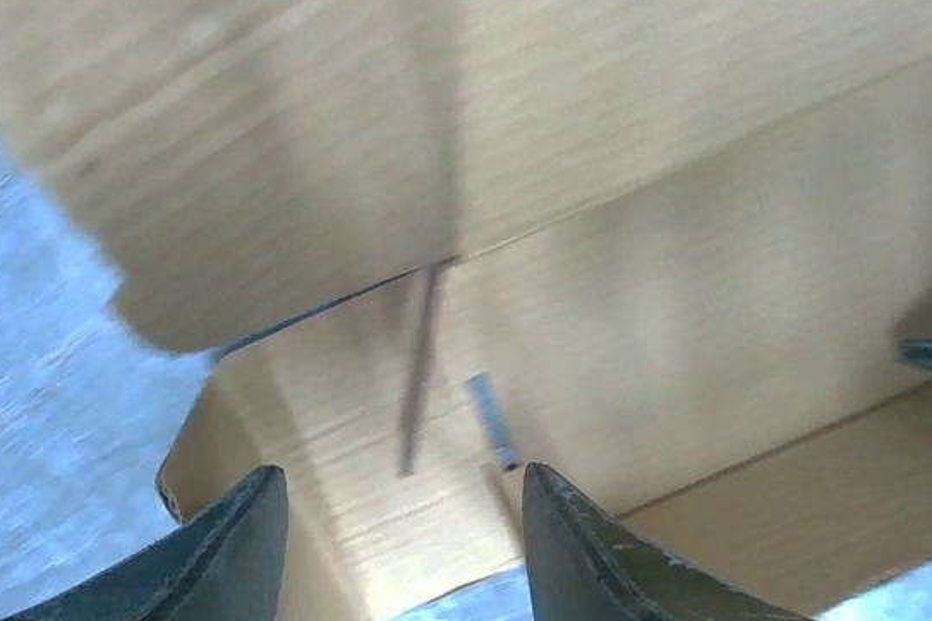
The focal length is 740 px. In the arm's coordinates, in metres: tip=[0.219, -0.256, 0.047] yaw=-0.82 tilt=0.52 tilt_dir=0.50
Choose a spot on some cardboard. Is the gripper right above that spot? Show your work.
Cardboard: pixel (898, 160)
Spot straight below the gripper: (381, 408)
Error right in the picture ≈ 0.126 m
Error up in the picture ≈ 0.057 m
Picture right, in the arm's axes = (cos(yaw), sin(yaw)) = (cos(-0.82), sin(-0.82)) = (0.682, -0.731)
Picture up, in the arm's axes = (-sin(yaw), cos(yaw)) = (0.731, 0.682)
Move = error right · picture right + error up · picture up = 0.126 · (0.682, -0.731) + 0.057 · (0.731, 0.682) = (0.128, -0.053) m
New position = tip + move = (0.219, -0.256) + (0.128, -0.053) = (0.347, -0.309) m
Length of the move = √(0.128² + (-0.053)²) = 0.139 m
Lined up (within 0.02 m)? 0.139 ≥ 0.02, so no
